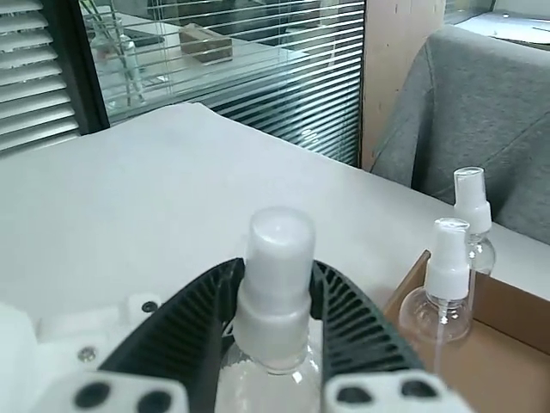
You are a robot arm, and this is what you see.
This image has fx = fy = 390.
(1) How far off is the spot at pixel column 485, row 108 from whoever took this picture? Roughly is fine.
Solution: about 19 inches
(2) what is distance of the spot at pixel column 482, row 129 to the camera
Roughly is fine.
Solution: about 20 inches
(3) Let me know whether the spot at pixel column 89, row 206 is farther from the camera than 46 inches.
Solution: nope
(4) Which lies at the greater depth: the spot at pixel column 95, row 250 or the spot at pixel column 52, row 174?
Solution: the spot at pixel column 52, row 174
(5) what depth is the spot at pixel column 331, row 217 at
Roughly is fine.
Solution: about 19 inches
